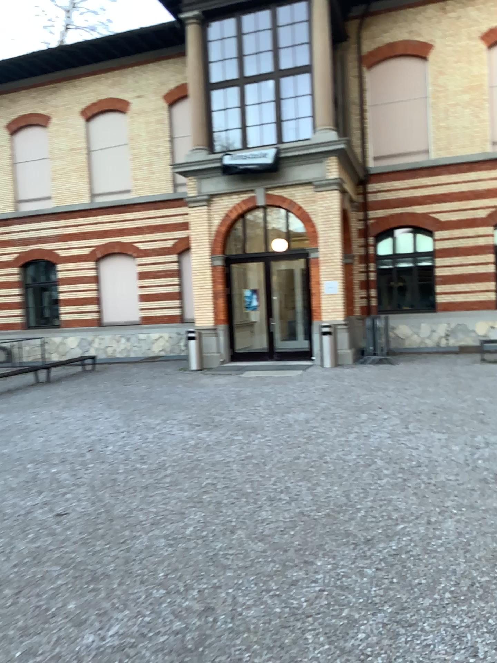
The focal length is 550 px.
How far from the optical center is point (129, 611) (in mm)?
2992

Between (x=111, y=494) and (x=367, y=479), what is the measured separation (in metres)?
2.25

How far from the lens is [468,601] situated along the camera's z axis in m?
2.89

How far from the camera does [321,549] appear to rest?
3.58 m

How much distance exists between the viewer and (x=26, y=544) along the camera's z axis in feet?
12.9

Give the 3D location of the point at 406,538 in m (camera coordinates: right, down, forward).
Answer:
(1.06, 1.43, 3.64)

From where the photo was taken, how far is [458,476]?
15.6 feet

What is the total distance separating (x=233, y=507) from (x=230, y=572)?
1028 millimetres

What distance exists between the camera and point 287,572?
330 centimetres

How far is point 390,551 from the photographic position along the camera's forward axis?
11.4 feet

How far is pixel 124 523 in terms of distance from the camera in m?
4.18

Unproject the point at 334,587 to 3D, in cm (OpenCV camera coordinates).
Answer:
(49, 149, 309)

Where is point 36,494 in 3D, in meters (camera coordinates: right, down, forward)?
(-1.88, 1.52, 4.87)

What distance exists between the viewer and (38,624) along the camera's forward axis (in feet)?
9.57
